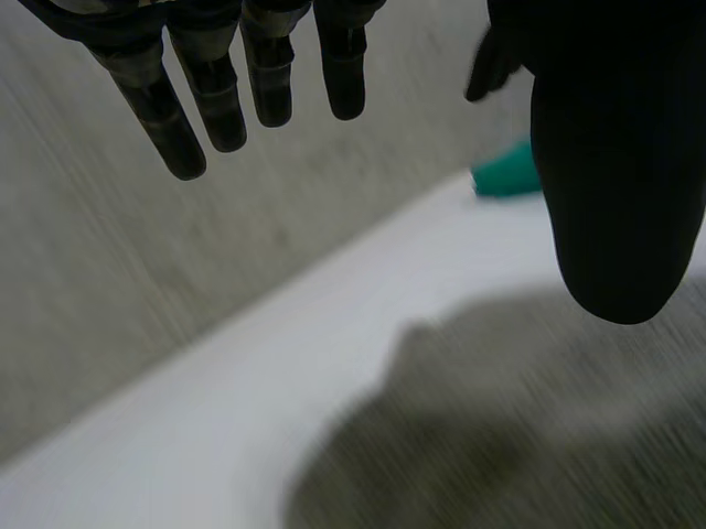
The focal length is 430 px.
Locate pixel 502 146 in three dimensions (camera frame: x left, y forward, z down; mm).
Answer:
(-345, 1005, -285)

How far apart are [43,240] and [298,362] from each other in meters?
0.402

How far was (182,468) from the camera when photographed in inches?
12.35

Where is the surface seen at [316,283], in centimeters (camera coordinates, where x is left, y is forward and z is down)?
(5.0, 56.7, 2.0)

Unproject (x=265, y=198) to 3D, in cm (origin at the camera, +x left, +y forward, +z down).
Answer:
(14.5, 70.6, -11.3)

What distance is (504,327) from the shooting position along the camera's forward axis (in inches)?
11.78

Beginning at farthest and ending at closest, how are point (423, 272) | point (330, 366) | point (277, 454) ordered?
point (423, 272) > point (330, 366) > point (277, 454)

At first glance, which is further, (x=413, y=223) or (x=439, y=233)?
(x=413, y=223)

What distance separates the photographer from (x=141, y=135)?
1.982 ft

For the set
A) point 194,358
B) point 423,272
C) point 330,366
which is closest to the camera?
point 330,366

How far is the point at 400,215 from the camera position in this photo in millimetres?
699

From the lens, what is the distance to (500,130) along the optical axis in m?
1.001

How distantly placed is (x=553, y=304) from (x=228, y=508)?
0.247 m

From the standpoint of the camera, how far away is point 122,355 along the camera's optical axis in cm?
60.4

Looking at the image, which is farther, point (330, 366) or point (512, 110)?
point (512, 110)

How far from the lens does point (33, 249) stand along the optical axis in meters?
0.544

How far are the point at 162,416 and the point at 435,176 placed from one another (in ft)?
2.135

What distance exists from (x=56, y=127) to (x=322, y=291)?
404mm

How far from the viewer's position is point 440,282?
1.319ft

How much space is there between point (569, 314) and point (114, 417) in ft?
1.498

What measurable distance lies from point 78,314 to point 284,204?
13.28 inches

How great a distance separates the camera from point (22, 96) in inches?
20.93

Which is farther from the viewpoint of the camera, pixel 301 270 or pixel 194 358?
pixel 301 270
